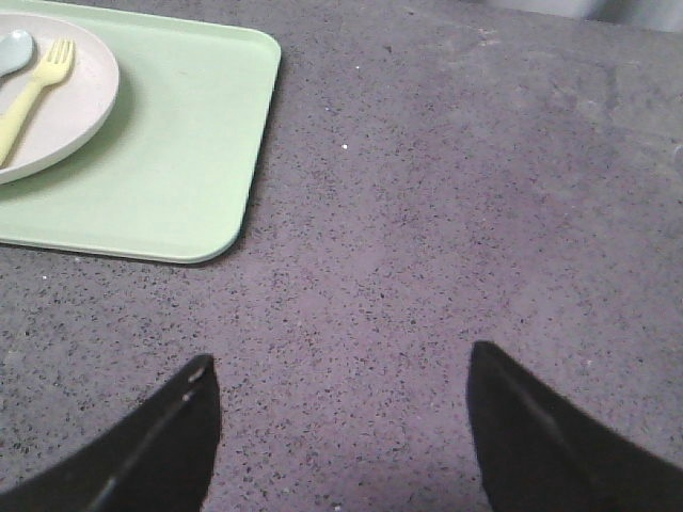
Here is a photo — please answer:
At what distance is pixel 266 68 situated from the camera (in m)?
0.481

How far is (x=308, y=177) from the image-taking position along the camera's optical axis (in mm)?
410

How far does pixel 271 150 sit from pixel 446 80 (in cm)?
19.3

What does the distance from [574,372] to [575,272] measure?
0.080 meters

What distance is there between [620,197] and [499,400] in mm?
396

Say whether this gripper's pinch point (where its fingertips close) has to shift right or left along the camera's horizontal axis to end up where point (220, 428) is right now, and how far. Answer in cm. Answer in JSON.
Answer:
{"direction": "left", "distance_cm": 2.7}

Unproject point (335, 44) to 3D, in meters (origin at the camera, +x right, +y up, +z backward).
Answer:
(-0.003, 0.196, -0.519)

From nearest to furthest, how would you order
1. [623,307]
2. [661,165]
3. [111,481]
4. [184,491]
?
1. [111,481]
2. [184,491]
3. [623,307]
4. [661,165]

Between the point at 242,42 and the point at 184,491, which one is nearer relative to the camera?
the point at 184,491

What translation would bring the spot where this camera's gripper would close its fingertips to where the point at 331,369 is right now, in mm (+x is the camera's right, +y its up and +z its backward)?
(-7, -44, -201)

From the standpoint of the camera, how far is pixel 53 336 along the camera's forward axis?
31.3 cm

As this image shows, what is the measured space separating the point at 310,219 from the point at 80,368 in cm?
17.6

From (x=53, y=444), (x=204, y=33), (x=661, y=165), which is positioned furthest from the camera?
(x=204, y=33)

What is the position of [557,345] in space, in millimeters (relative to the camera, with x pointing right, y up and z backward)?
(142, -66, -343)

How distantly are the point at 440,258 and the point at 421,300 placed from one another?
3.9 centimetres

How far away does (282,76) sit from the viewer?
0.481 meters

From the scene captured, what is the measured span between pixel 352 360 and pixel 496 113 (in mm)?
281

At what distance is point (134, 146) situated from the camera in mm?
410

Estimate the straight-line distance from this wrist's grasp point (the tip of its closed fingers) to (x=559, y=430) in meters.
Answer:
0.048

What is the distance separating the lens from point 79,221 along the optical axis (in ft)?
1.191

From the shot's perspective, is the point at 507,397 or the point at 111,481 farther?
the point at 507,397

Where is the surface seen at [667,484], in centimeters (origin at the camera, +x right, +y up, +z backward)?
(4.0, -2.9, -6.4)

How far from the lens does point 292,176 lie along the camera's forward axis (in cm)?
40.9

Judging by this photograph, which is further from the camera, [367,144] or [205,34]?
[205,34]

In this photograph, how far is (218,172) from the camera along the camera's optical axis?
1.316ft

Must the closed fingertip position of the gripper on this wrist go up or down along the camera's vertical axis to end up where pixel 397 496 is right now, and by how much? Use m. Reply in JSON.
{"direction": "down", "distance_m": 0.102}

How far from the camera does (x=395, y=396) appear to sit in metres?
0.312
